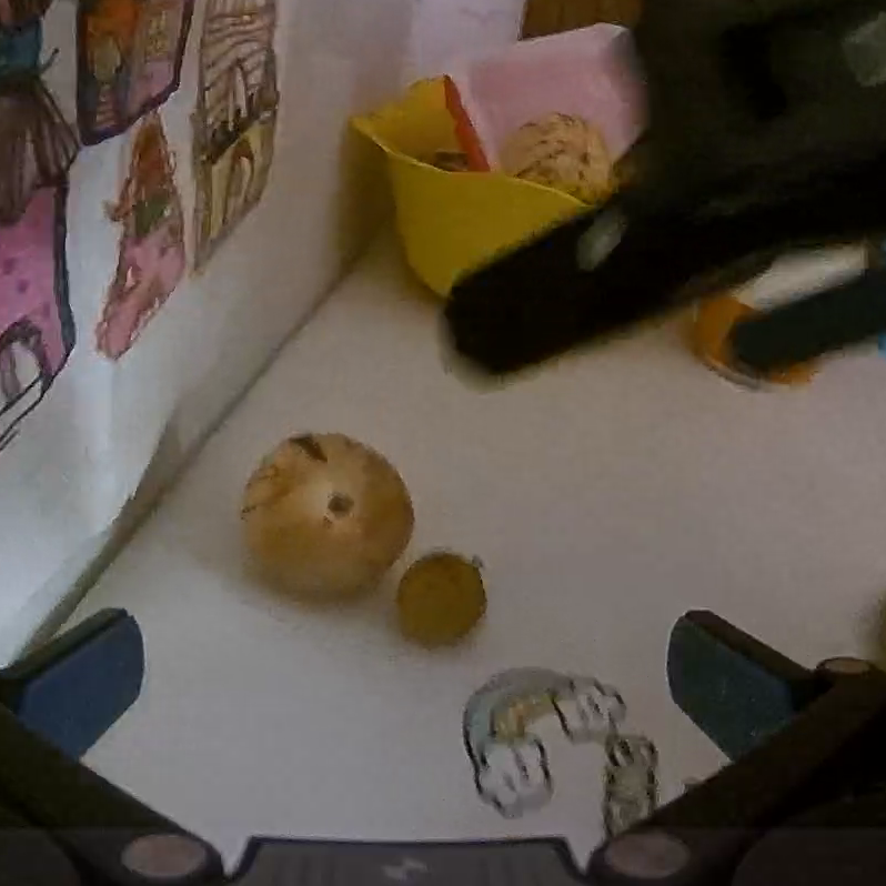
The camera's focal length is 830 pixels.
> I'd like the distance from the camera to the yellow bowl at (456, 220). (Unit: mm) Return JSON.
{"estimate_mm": 384}
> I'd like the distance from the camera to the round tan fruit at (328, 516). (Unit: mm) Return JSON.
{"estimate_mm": 234}
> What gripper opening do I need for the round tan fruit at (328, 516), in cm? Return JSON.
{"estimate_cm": 4.9}
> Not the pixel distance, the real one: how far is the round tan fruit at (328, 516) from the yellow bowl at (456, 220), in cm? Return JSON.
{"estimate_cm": 20.0}
